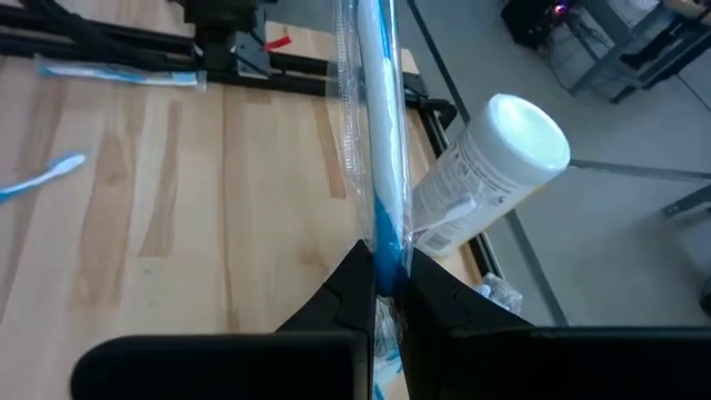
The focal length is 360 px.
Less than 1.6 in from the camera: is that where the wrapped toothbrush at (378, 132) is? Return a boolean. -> False
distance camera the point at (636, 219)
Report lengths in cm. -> Depth: 229.1 cm.
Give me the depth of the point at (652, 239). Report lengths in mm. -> Somewhere near 2237 mm.
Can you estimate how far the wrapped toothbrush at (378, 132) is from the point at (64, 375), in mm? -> That's roughly 374 mm.
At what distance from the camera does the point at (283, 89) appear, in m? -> It's about 0.582 m away.
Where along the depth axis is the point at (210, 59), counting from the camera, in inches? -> Around 20.4 in.
